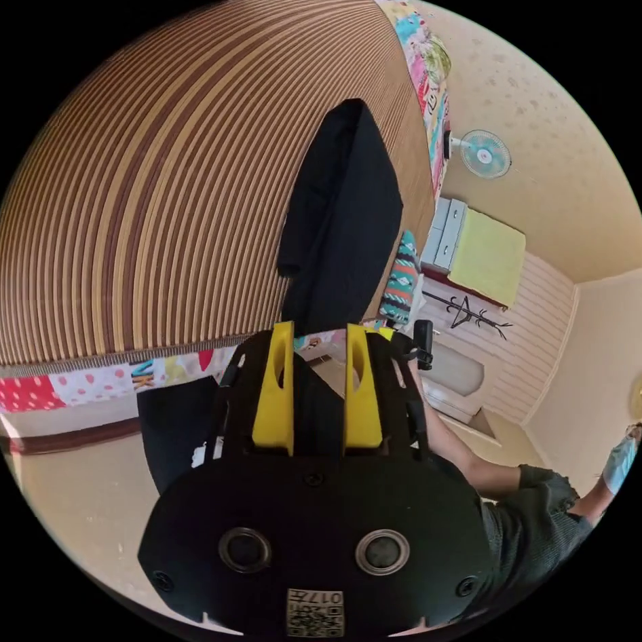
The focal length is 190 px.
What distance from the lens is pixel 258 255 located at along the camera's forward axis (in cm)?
20.8

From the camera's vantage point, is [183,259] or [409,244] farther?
[409,244]

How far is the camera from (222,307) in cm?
19.4

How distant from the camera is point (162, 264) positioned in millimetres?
127

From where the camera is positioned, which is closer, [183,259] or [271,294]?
[183,259]

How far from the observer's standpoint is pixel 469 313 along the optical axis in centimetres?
184.8

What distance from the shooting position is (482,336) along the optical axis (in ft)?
6.054

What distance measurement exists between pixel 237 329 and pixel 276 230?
0.129 meters

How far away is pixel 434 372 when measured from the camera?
226.4 centimetres

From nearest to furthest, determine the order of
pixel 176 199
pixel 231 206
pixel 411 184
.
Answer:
pixel 176 199, pixel 231 206, pixel 411 184

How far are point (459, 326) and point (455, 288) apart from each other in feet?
1.544

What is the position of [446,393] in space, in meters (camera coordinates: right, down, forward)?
(1.738, 0.985, 2.199)

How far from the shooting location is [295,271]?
24.7 centimetres

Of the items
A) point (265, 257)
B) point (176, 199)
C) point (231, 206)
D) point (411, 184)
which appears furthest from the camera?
point (411, 184)

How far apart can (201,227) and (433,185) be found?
1.198 metres

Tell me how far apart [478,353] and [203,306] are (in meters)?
2.768

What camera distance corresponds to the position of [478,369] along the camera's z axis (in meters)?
1.937

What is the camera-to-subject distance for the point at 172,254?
0.434 feet

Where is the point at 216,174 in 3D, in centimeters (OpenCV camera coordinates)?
(-9.5, -13.4, 12.9)

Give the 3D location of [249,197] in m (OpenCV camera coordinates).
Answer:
(-0.074, -0.129, 0.167)

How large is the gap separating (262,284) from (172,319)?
4.46 inches

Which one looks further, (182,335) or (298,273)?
(298,273)

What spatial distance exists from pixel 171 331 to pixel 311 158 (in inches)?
10.19
